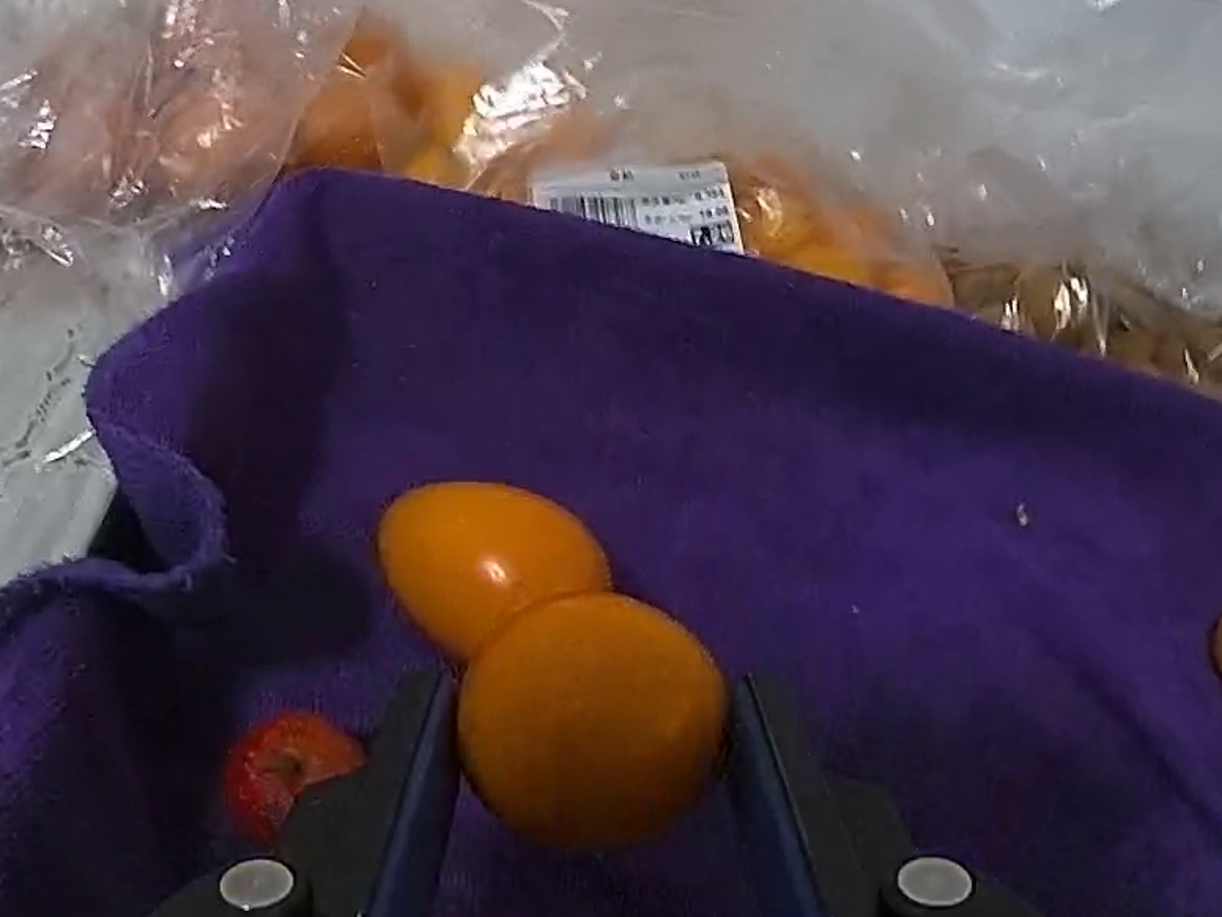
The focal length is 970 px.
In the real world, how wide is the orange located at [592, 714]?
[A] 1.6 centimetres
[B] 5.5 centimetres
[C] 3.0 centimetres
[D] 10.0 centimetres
C

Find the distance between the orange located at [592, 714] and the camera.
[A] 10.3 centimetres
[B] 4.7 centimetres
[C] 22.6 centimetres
A

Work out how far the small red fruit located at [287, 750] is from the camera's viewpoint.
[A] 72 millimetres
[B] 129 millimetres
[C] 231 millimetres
B

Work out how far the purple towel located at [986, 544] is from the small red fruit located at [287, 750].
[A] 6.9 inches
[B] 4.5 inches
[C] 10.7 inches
A

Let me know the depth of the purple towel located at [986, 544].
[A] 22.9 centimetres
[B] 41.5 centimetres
A

